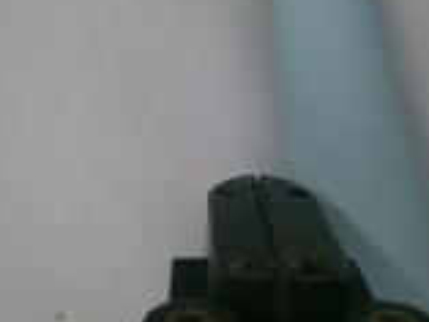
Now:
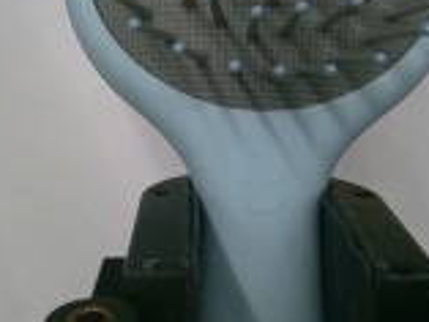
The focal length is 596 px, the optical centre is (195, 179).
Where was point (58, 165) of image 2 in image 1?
out of view
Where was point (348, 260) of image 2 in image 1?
on the gripper
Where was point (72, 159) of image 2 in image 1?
out of view
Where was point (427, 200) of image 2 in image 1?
out of view
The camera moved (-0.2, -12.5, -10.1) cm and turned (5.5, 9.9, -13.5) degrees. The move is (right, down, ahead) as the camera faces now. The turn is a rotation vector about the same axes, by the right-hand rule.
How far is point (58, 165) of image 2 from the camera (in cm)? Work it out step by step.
Same point in image 1: out of view, so can't triangulate
Estimated depth ≈ 27.1 cm
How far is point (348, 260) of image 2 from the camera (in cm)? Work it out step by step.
Same point in image 1: it moves with the camera, so can't triangulate
Estimated depth ≈ 8.0 cm
